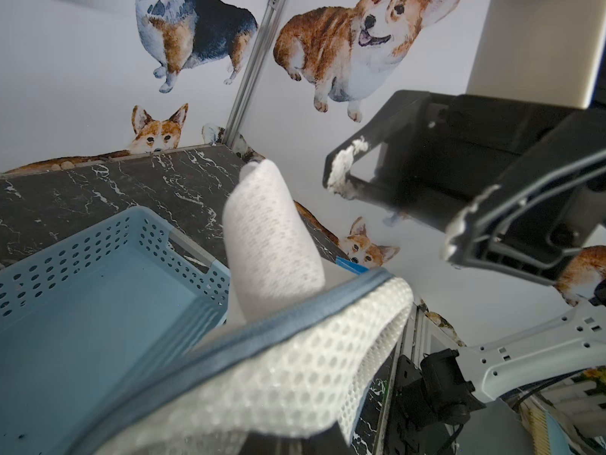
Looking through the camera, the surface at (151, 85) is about 52.7 centimetres away.
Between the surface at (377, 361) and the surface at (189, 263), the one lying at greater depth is the surface at (189, 263).
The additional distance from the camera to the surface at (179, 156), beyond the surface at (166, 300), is 25.5 centimetres.
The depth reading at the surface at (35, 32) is 34.3 centimetres.
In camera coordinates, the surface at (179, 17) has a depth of 48.5 centimetres.
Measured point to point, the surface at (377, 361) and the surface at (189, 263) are 36.2 centimetres apart.
